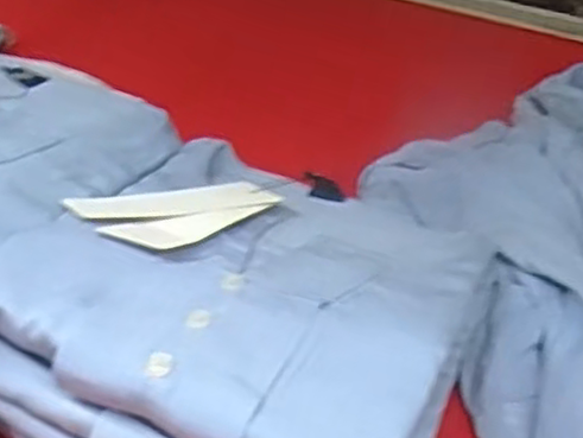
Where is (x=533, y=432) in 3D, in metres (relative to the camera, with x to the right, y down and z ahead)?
(0.134, 0.119, 0.471)

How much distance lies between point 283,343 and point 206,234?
0.291 ft

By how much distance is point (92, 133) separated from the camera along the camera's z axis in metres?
0.50

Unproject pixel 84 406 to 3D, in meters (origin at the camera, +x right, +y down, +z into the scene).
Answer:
(-0.091, 0.083, 0.352)

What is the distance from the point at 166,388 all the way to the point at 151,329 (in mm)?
33

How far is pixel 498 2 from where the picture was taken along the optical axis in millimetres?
1190

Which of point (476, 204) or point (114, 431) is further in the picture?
point (476, 204)

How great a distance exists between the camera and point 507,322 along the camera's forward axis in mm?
505

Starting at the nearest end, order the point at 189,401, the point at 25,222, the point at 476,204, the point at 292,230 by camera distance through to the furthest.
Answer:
the point at 189,401
the point at 25,222
the point at 292,230
the point at 476,204

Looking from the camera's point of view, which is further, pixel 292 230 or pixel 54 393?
pixel 292 230

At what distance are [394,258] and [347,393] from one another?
0.13 meters

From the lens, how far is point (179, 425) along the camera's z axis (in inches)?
12.59

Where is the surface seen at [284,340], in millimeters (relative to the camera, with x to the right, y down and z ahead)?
(-3, 53, 355)

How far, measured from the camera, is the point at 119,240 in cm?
39.7

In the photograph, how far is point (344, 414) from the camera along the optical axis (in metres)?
0.33

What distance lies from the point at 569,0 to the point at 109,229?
3.099 ft

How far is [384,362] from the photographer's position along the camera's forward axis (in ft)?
1.17

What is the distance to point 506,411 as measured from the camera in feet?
1.60

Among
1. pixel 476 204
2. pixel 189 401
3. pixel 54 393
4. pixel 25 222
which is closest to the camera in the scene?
pixel 189 401

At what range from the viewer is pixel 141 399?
0.32 meters

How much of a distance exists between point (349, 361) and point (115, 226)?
0.14 metres

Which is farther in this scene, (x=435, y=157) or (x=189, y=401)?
(x=435, y=157)

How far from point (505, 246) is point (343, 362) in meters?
0.20
